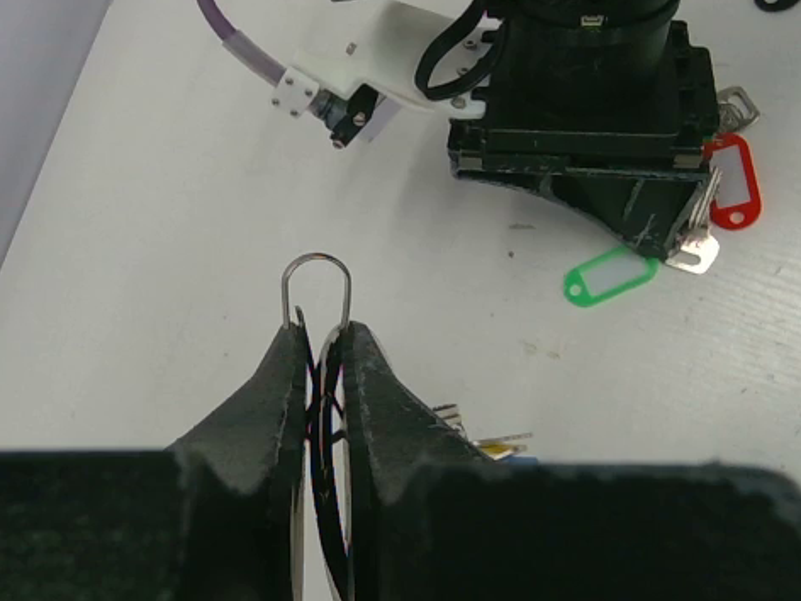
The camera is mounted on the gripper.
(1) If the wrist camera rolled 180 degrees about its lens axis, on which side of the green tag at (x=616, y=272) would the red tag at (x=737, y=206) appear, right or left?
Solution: left
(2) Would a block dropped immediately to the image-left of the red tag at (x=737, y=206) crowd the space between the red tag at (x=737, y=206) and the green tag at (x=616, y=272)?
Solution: yes
